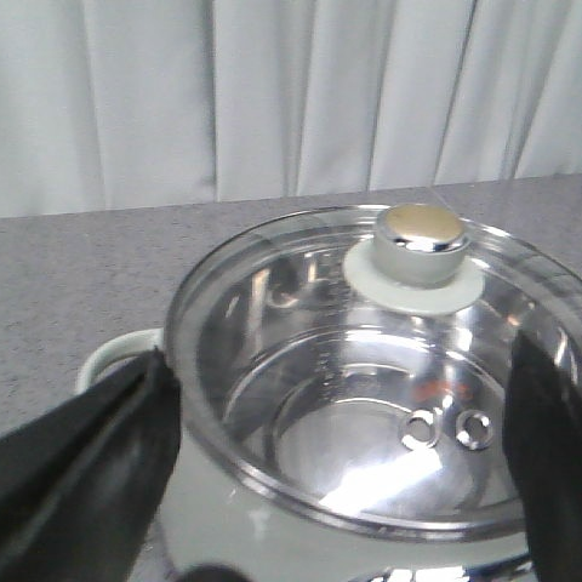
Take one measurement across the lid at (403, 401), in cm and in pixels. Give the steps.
True size ≈ 14.4 cm
Opposite edges: (403, 207), (403, 536)
Size in the image = 536 − 207 = 329 px
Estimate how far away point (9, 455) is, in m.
0.073
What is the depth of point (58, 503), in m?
0.072
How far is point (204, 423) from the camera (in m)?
0.245
